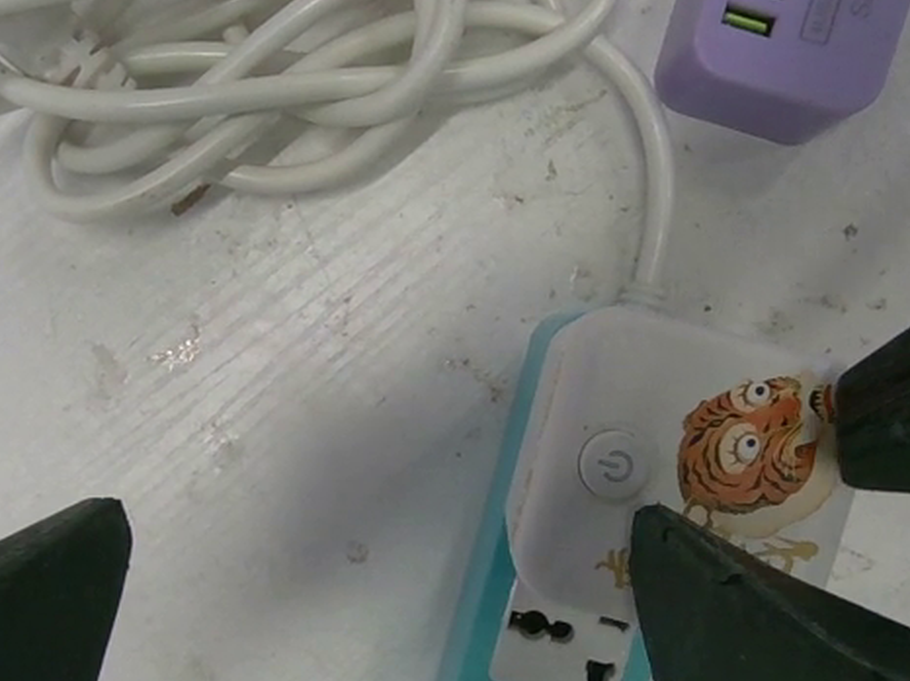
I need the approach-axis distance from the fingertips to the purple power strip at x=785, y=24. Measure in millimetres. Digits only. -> 122
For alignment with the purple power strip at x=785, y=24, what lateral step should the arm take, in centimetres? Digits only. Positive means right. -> 9.5
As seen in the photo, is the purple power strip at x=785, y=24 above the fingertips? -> yes
